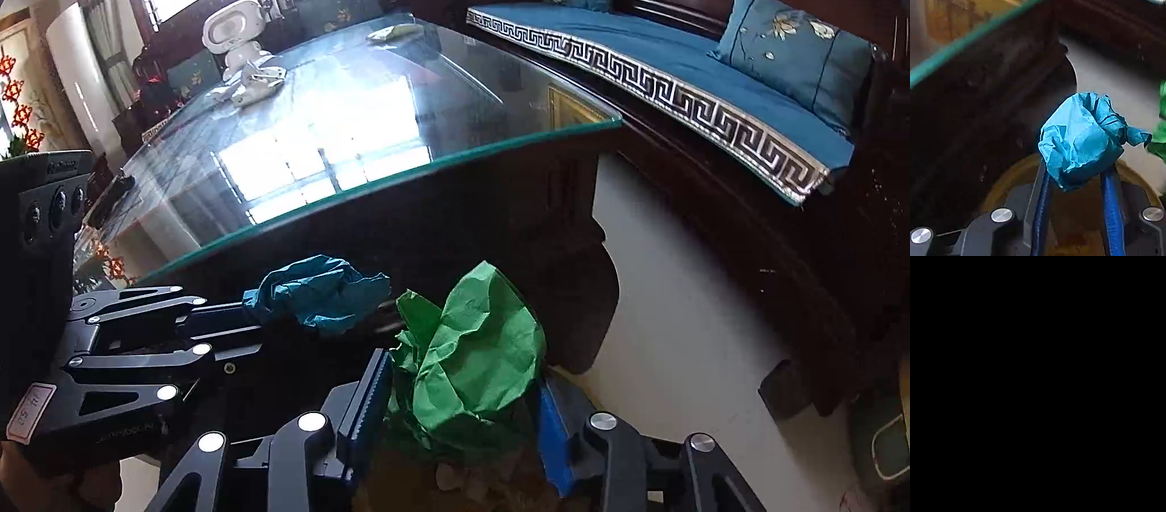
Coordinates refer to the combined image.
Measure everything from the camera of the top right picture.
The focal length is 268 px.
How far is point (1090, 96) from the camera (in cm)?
12.7
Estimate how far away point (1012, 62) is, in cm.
31.7
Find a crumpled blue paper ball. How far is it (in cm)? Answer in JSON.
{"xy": [1082, 141], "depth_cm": 10.3}
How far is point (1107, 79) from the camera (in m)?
0.955
